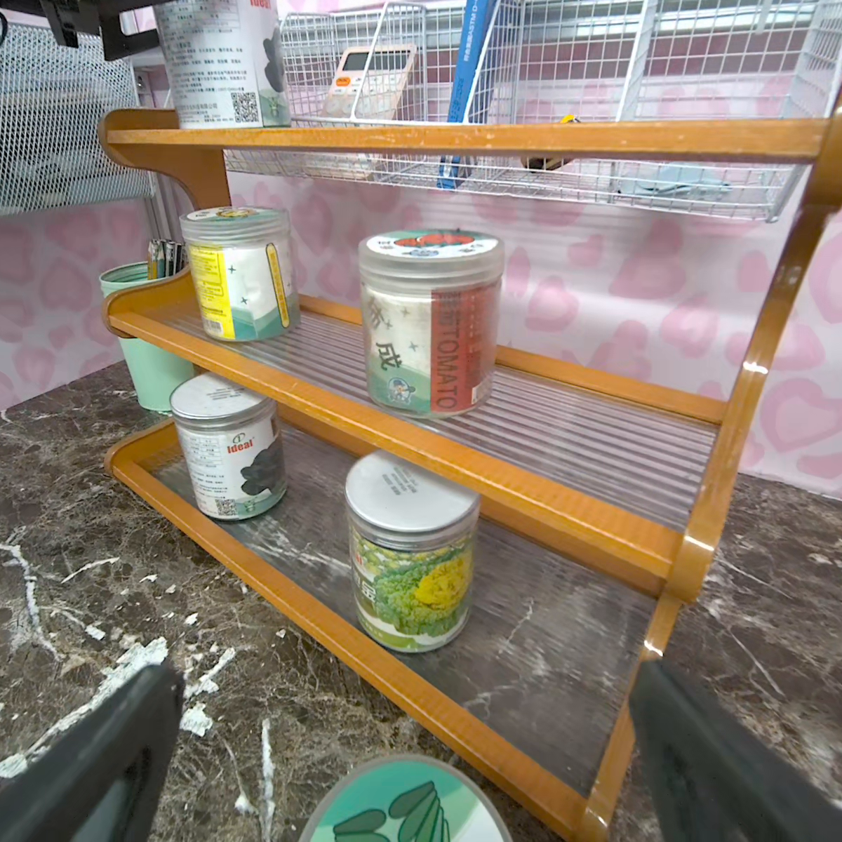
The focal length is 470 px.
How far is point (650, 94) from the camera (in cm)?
43.8
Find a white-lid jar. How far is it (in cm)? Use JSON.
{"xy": [429, 273], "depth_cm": 24.2}
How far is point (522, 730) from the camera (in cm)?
28.7
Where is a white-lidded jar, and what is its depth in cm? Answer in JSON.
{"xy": [224, 416], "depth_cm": 37.1}
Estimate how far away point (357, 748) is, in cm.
28.0
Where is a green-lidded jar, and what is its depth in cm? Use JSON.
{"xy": [401, 796], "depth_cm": 18.4}
